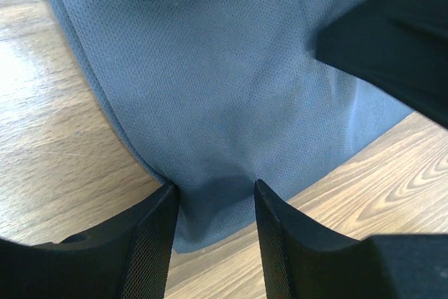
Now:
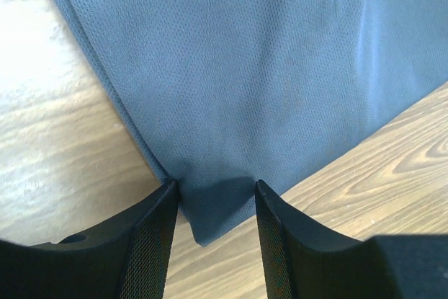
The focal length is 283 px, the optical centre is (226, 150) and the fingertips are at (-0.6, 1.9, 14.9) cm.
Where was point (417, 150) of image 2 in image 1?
[376, 198]
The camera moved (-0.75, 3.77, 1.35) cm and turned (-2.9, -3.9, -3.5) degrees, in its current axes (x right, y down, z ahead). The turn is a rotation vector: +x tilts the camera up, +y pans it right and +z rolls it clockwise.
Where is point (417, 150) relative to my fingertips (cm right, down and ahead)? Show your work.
Same point in image 1: (376, 198)
Lens distortion: small
With the camera's turn undone = (376, 198) rotated by (2.9, 3.9, 3.5) degrees = (397, 195)
Disparity in y = 195 − 150 = 45 px
Pixels from centre = 195 − 150 = 45 px
Depth = (focal length × move down − pixels from centre × move ahead) / disparity = (283 × 3.77 − 45 × 1.35) / 45 = (1066.91 − 60.75) / 45 = 1006.16 / 45 = 22.4 cm
Right of the camera ≈ 15.3 cm
Down from the camera ≈ 0.0 cm
From the fingertips = (right, down, depth) − fingertips = (15.3, 0.0, 22.4) − (-0.6, 1.9, 14.9) = (15.9, -1.9, 7.5) cm
Is that point where the fingertips would close? no
